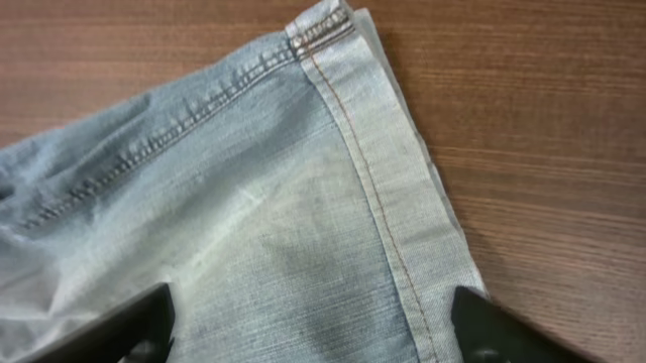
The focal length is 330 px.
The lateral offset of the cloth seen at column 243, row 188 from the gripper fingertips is 4.4 centimeters to the left.
